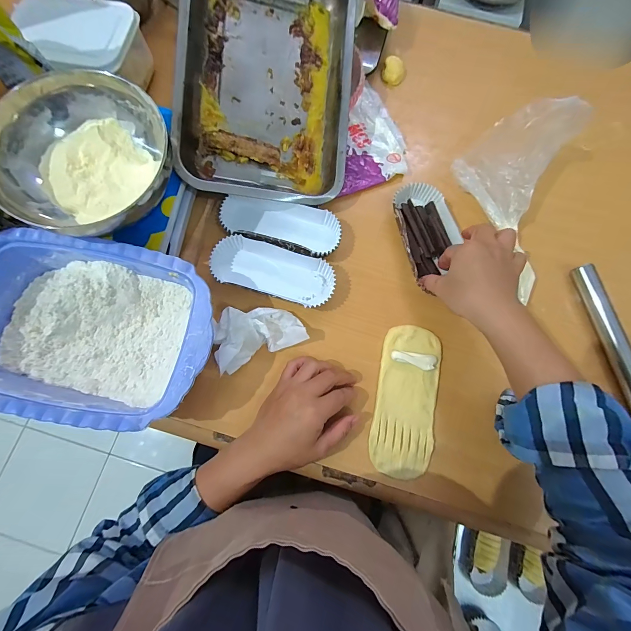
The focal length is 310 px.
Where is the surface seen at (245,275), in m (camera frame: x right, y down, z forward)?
(-0.089, -0.051, 0.392)

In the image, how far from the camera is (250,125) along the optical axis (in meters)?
0.395

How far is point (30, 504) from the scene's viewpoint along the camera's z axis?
4.365 feet

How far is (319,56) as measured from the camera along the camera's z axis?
411 millimetres

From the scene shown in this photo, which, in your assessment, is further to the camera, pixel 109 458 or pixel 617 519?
pixel 109 458

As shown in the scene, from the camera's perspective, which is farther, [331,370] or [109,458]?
[109,458]

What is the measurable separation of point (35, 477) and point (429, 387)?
1772 millimetres

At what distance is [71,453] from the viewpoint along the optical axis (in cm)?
142.9

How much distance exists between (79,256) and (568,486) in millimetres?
501

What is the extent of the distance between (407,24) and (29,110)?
54.0cm

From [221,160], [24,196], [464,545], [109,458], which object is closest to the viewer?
[24,196]

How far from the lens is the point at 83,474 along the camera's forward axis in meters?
1.484

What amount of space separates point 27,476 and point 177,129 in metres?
1.700

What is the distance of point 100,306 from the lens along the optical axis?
0.334m

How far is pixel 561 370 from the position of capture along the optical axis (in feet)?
0.825

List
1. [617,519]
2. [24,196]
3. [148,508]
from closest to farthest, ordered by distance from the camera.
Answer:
[617,519], [24,196], [148,508]

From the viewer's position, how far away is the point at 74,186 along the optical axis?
0.327m

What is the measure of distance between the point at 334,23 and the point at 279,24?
73mm

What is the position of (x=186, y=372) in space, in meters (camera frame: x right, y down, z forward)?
(-0.122, 0.054, 0.290)

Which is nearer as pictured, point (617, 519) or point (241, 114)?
point (617, 519)

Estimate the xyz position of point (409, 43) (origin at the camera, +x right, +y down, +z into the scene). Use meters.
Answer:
(0.150, -0.434, 0.491)

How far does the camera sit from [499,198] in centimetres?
39.6

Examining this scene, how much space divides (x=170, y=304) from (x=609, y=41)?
165.5cm
